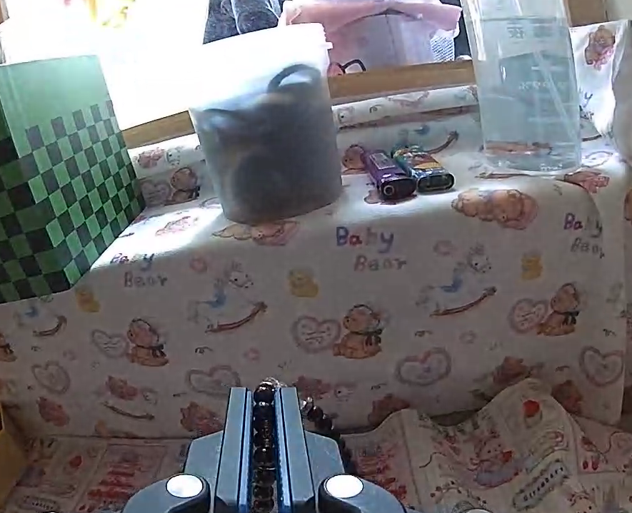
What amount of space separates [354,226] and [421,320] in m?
0.070

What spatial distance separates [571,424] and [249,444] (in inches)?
8.56

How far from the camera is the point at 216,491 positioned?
0.236ft

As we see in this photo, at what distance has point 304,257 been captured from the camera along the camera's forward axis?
0.760 ft

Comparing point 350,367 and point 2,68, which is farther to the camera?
point 350,367

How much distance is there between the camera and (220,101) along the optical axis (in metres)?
0.219

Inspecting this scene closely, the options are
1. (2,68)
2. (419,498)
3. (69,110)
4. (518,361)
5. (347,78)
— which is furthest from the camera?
(347,78)

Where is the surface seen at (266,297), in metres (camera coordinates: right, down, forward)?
(-0.027, 0.023, 0.242)

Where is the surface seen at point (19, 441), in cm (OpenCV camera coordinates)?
(-24.1, 15.1, 27.7)

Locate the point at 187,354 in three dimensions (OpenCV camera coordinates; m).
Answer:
(-0.079, 0.061, 0.257)

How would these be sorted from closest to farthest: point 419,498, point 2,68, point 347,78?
point 2,68 → point 419,498 → point 347,78

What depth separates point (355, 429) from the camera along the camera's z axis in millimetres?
282

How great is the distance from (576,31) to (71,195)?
0.364 metres

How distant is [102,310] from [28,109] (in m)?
0.129

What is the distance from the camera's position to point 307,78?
22.0cm

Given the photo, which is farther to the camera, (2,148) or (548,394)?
(548,394)

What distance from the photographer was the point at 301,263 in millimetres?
233

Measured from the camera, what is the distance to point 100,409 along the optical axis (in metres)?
0.286

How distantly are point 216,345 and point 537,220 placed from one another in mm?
199

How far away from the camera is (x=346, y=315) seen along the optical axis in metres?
0.247

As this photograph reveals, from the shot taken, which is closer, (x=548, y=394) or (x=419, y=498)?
(x=419, y=498)

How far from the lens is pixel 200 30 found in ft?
2.123

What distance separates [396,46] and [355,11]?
50 millimetres
